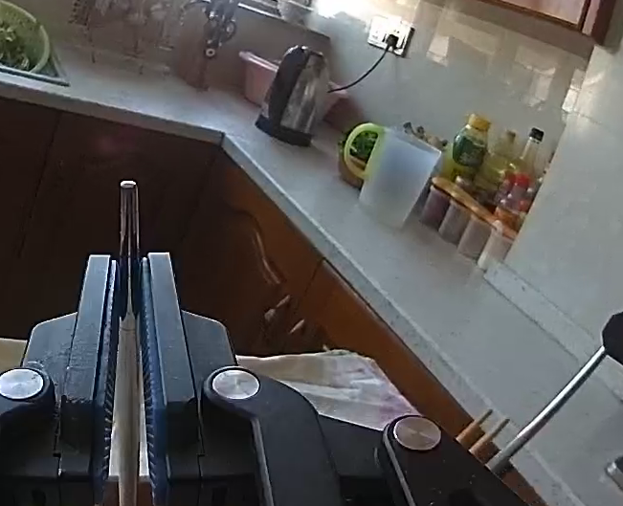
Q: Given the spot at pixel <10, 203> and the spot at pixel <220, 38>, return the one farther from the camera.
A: the spot at pixel <220, 38>
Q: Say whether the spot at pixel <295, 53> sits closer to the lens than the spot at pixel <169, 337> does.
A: nope
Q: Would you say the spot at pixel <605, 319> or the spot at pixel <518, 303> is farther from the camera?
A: the spot at pixel <518, 303>
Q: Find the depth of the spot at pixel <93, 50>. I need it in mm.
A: 1422 millimeters
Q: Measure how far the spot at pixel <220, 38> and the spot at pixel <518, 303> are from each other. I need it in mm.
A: 1039 millimeters
